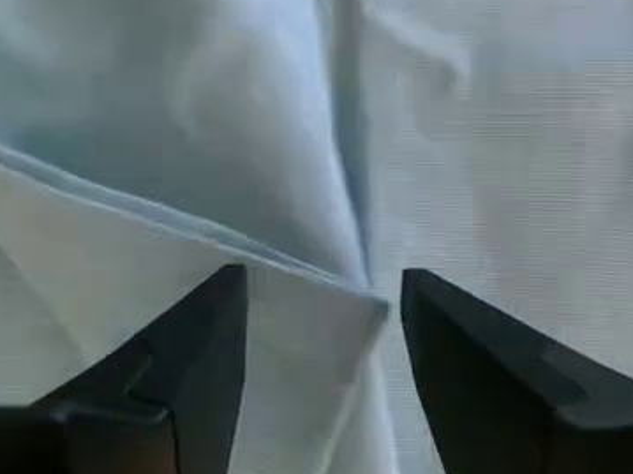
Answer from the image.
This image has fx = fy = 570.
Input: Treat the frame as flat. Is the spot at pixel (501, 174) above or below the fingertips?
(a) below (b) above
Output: (b)
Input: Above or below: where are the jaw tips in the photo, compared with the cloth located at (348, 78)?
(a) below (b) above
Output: (a)
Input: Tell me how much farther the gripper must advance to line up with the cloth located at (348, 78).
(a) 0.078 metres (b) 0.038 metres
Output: (b)
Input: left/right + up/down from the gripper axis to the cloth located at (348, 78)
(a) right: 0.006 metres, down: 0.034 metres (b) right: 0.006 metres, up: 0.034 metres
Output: (b)
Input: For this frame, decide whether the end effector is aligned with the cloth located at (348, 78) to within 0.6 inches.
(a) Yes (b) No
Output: (b)
